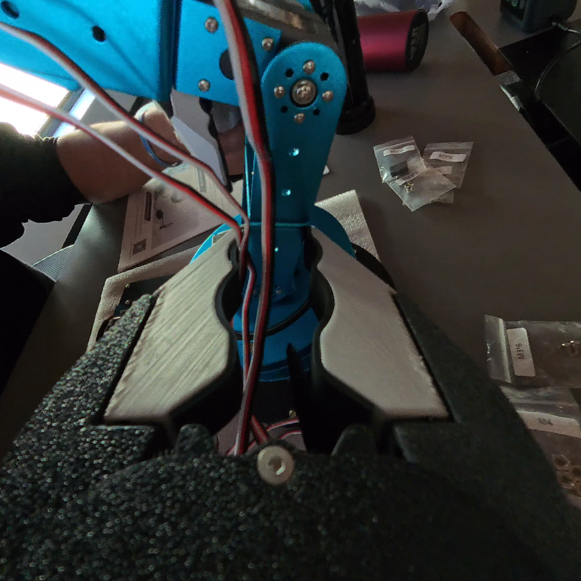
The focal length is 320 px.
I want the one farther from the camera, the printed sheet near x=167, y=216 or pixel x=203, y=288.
The printed sheet near x=167, y=216 is farther.

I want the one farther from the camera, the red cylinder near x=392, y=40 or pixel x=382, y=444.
The red cylinder near x=392, y=40 is farther.

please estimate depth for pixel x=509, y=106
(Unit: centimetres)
Roughly 29.8 centimetres from the viewpoint.

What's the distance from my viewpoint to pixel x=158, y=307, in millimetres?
That's 89 millimetres.

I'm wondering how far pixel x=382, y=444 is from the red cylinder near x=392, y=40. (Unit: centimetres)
Around 43.2 centimetres.

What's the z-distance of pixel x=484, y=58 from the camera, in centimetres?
37.2 centimetres from the camera.

